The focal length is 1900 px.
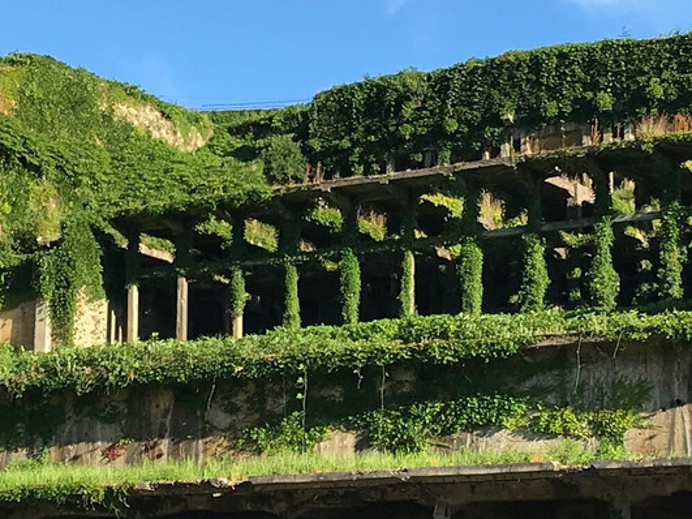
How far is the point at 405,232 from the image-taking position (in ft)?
155

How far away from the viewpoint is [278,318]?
49918 mm

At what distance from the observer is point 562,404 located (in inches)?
1474

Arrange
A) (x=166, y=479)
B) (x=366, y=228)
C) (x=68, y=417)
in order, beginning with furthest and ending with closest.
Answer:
1. (x=366, y=228)
2. (x=68, y=417)
3. (x=166, y=479)

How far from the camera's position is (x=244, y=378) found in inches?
1566

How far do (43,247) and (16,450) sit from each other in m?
11.9

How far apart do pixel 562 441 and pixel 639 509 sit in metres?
3.00

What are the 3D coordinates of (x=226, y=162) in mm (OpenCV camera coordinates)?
(-3722, -3014, 58991)

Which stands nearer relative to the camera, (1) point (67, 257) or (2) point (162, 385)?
(2) point (162, 385)

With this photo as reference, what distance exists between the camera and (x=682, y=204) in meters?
44.5

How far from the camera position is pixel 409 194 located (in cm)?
4761

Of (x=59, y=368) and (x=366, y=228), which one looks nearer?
(x=59, y=368)

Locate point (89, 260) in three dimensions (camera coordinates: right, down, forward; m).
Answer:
(-6.83, 0.02, 50.39)

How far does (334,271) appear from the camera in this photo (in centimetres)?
4859

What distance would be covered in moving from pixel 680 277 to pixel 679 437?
7.26 metres

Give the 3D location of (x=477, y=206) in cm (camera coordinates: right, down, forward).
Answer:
(322, -129, 4674)

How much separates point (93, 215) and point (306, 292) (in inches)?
237

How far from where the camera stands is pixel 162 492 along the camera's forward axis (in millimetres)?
34570

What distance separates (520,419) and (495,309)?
33.0 feet

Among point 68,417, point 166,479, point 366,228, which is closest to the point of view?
point 166,479

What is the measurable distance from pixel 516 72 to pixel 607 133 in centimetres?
339

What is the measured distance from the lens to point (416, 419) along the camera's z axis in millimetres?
38197
